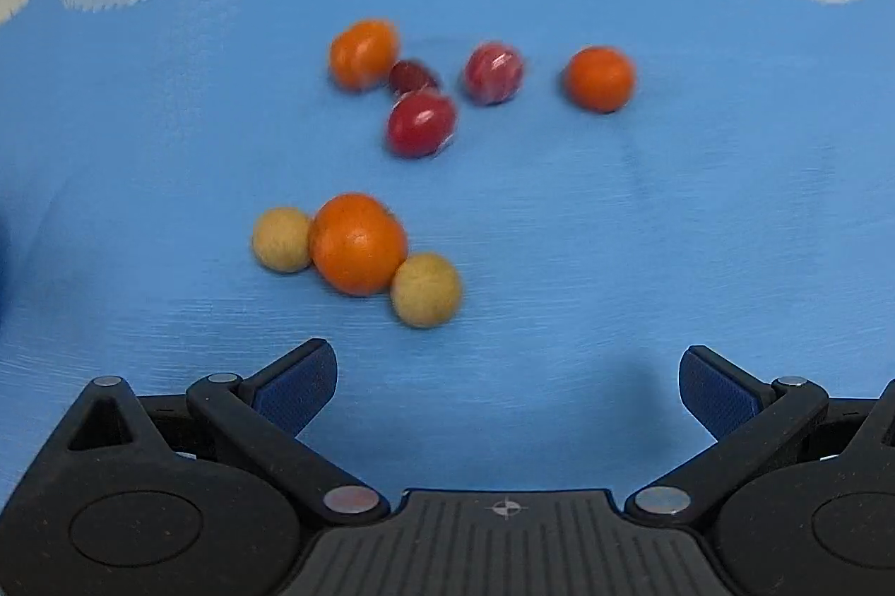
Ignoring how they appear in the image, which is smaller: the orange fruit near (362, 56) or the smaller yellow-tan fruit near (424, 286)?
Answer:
The smaller yellow-tan fruit.
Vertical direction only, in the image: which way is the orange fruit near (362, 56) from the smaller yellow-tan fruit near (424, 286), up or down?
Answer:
Up.
